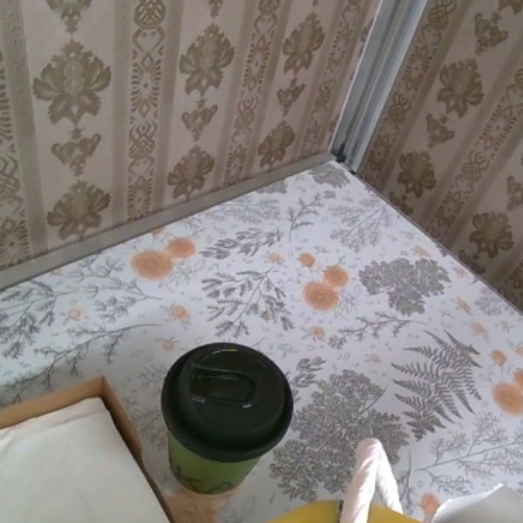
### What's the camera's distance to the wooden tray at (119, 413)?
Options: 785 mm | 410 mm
410 mm

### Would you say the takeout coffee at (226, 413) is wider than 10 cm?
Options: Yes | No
No

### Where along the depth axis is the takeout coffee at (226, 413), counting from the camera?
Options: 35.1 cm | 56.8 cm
35.1 cm

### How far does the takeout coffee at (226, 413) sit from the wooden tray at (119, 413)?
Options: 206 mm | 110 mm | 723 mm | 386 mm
110 mm

